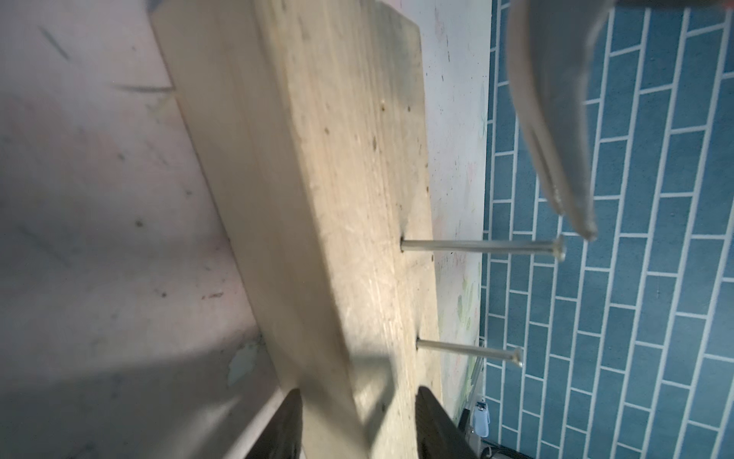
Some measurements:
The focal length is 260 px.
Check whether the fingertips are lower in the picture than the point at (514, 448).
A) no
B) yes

A) no

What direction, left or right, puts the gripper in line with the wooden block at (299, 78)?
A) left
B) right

A) left

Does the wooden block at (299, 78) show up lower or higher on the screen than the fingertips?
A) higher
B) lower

A) higher

